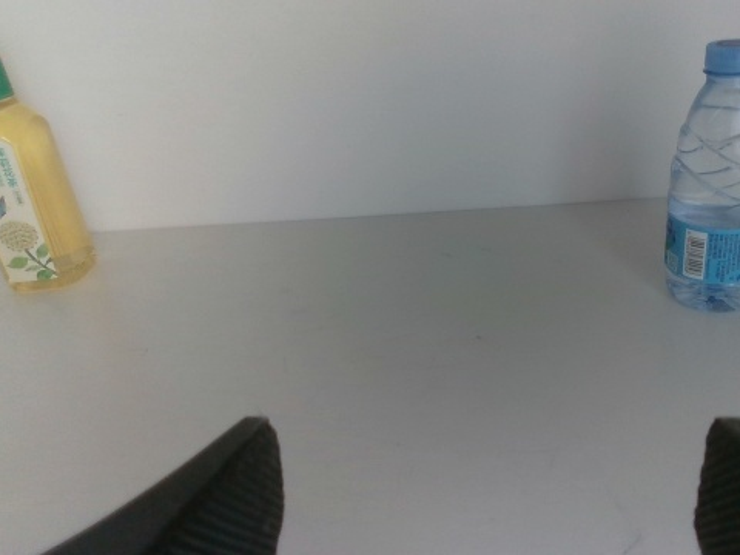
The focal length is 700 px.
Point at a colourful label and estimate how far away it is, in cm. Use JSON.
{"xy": [714, 255], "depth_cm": 42.1}
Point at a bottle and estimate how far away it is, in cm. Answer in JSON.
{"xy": [725, 162], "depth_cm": 40.4}
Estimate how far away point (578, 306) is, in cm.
48.0
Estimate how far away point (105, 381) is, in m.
0.446
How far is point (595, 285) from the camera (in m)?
0.504
